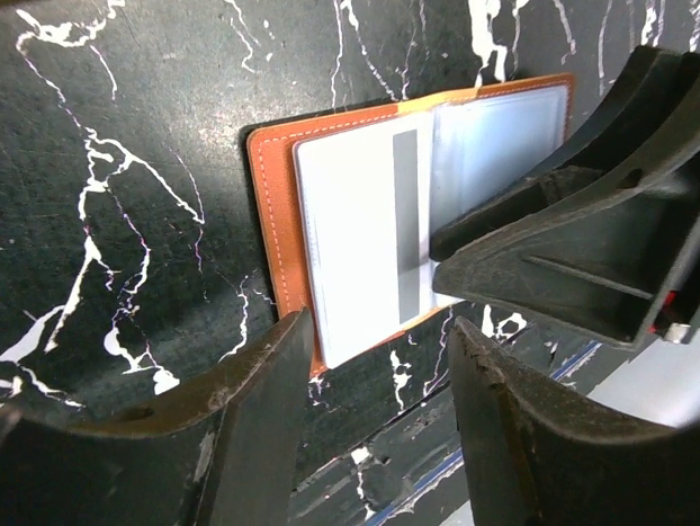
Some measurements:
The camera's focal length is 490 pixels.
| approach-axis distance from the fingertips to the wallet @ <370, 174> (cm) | 5.6 |
